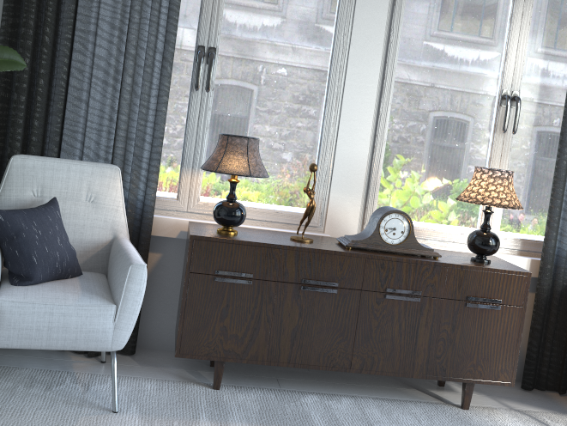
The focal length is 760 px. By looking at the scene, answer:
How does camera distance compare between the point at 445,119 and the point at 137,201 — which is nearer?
the point at 137,201

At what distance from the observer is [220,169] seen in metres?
2.92

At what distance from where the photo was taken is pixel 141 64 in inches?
126

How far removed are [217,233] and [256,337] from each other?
0.44 m

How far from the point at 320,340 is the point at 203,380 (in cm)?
51

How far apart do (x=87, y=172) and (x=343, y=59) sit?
1.24 metres

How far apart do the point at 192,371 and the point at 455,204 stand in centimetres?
143

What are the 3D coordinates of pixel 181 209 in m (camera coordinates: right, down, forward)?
(-0.45, -0.01, 3.38)

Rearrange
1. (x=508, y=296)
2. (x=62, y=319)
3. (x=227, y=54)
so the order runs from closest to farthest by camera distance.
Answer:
1. (x=62, y=319)
2. (x=508, y=296)
3. (x=227, y=54)

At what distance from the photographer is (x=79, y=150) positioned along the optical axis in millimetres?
3197

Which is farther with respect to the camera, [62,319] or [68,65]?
[68,65]

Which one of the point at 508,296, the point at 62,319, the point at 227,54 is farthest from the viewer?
the point at 227,54

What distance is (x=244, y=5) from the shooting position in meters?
3.33

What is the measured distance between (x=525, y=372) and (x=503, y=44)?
1.53 metres

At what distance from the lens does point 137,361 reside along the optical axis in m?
3.27

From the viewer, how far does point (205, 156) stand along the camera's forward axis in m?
3.38

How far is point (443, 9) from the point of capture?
11.3 ft

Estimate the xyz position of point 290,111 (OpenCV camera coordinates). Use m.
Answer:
(0.03, -0.46, 3.42)

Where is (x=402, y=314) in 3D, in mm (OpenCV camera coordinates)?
(478, 406, 3072)

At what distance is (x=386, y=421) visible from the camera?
9.71 ft

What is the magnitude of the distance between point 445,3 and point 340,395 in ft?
5.94

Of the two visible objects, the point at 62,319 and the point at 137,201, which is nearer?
the point at 62,319

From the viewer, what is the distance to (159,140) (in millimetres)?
3203
